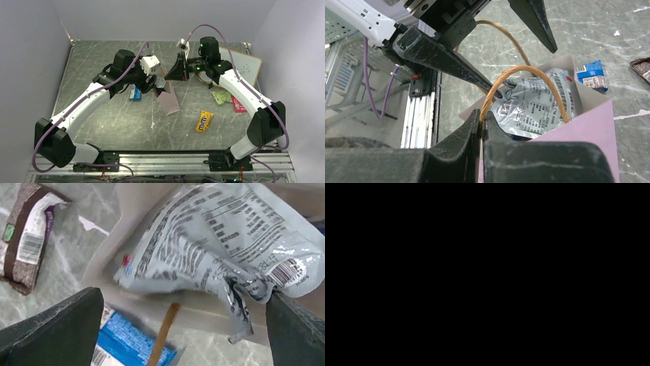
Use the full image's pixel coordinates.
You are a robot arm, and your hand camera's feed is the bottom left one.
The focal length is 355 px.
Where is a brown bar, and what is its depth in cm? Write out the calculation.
Location: (24, 235)
Endpoints: (8, 282), (48, 186)
Size in the image = √((48 - 8)² + (282 - 186)²) = 104 px
Actual size ≈ 11.0 cm
Distance from the camera = focal length × actual size / size in the image = 355 × 11.0 / 104 = 37.5 cm
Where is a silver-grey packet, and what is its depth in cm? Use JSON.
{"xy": [216, 230], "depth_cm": 15.9}
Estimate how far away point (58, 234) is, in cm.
38.4
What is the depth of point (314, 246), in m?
0.150
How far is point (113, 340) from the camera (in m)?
0.340
